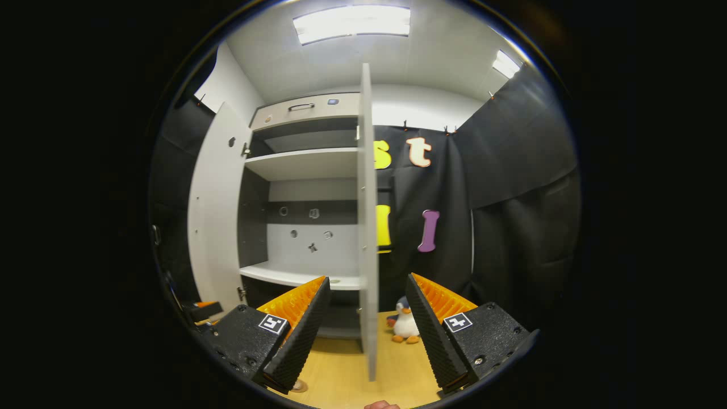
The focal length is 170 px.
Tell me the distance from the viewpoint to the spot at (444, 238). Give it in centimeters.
105cm
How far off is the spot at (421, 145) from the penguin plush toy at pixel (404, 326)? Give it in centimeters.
125cm
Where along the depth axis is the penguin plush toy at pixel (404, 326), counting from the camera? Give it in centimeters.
49cm
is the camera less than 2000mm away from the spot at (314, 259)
Yes
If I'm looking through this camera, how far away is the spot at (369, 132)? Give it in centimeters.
26cm
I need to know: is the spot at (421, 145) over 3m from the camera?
No
